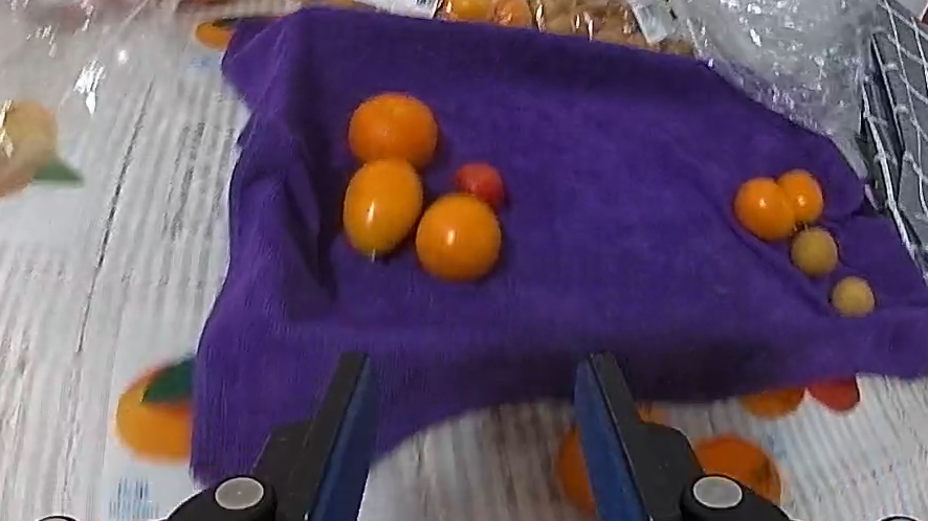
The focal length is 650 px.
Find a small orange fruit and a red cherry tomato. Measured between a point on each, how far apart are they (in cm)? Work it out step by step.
Small orange fruit: pixel (391, 126), depth ≈ 28.2 cm
Red cherry tomato: pixel (478, 177), depth ≈ 28.4 cm
Difference across the image ≈ 4.5 cm
Depth difference = 28.4 - 28.2 = 0.2 cm
Total distance = √(difference across the image² + depth difference²) = √(4.5² + 0.2²) = 4.5 cm
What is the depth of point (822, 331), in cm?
25.2
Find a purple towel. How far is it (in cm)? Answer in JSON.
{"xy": [623, 154], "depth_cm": 35.6}
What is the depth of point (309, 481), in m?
0.080
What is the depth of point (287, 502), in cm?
7.5
